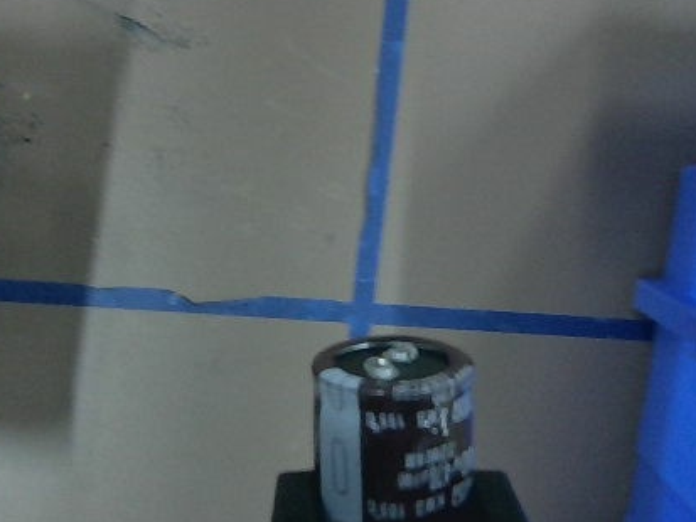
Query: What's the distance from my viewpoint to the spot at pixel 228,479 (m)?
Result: About 0.352 meters from the camera.
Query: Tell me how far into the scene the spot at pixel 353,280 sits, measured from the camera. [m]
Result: 0.336 meters.
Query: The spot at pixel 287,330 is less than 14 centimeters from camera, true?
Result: No.
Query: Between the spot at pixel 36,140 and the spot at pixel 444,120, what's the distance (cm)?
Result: I'd say 16.5 centimeters.
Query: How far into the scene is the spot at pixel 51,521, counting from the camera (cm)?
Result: Roughly 34.6 centimeters from the viewpoint.
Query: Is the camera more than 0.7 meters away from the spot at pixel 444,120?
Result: No.
